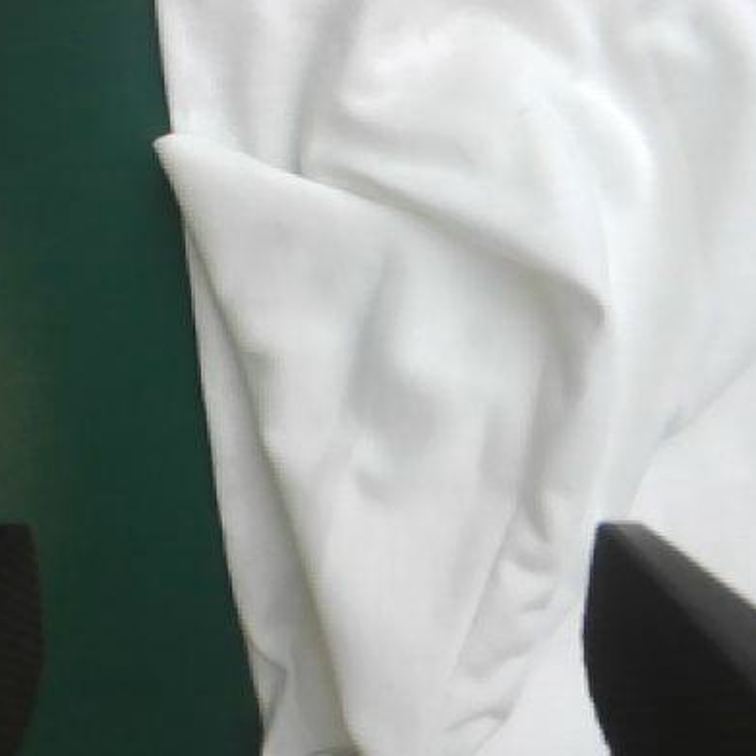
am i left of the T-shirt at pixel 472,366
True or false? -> True.
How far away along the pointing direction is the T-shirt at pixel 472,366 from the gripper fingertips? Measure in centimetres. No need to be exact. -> ~13 cm.
